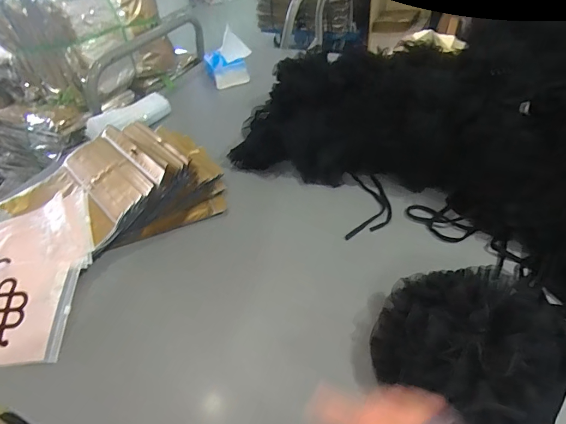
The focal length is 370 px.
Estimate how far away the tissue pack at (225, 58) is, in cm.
110.5
